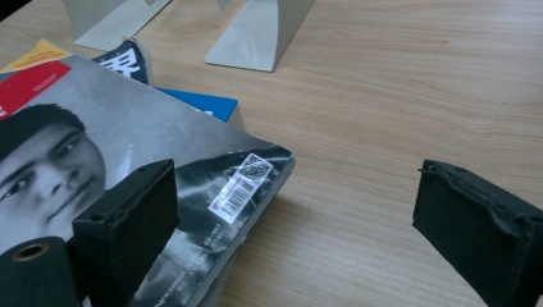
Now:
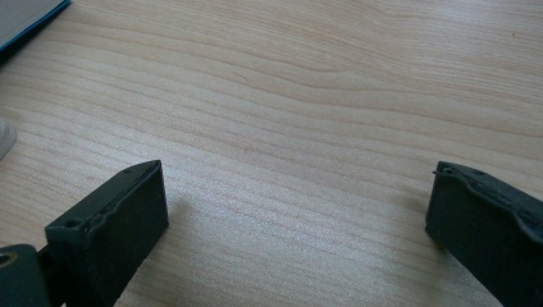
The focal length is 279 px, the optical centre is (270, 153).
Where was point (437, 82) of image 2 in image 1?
[525, 190]
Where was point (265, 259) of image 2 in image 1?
out of view
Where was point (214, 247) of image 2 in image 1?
out of view
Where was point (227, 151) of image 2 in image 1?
[379, 246]
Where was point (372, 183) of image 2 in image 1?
hidden
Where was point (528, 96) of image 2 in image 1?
out of view
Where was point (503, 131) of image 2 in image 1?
out of view
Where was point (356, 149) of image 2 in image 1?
hidden
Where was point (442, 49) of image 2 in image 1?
[525, 161]
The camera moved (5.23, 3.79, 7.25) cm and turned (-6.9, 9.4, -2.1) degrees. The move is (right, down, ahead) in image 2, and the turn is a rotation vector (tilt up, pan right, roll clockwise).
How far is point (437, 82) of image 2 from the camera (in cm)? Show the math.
Same point in image 1: (525, 190)
Lens distortion: small
With the camera's turn undone = (525, 190) rotated by (6.9, -9.4, 2.1) degrees = (449, 161)
Parallax in y = 161 - 82 = 79 px
Pixels from centre = 161 - 153 = 8 px
Depth = (focal length * move down - pixels from centre * move ahead) / parallax = (279 * 3.79 - 8 * 7.25) / 79 = (1057.41 - 58) / 79 = 999.41 / 79 = 12.7 cm
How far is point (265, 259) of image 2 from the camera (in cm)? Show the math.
Same point in image 1: out of view, so can't triangulate
Estimated depth ≈ 9.1 cm
